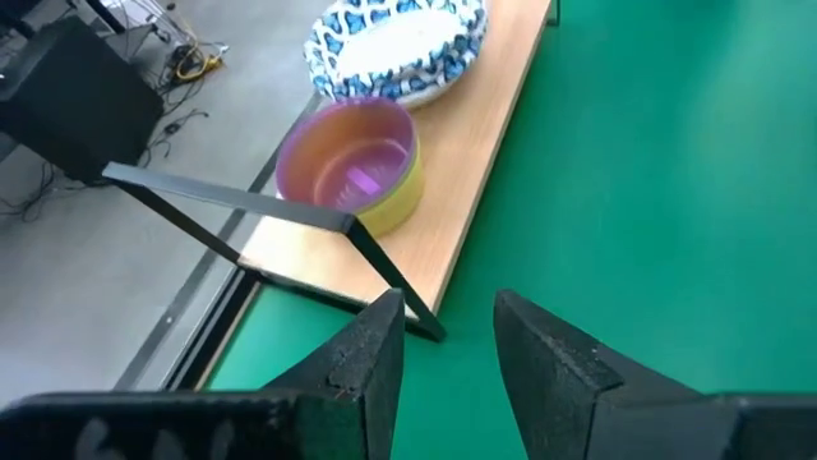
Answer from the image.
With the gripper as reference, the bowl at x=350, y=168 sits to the left.
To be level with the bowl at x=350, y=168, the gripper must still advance 28 centimeters.
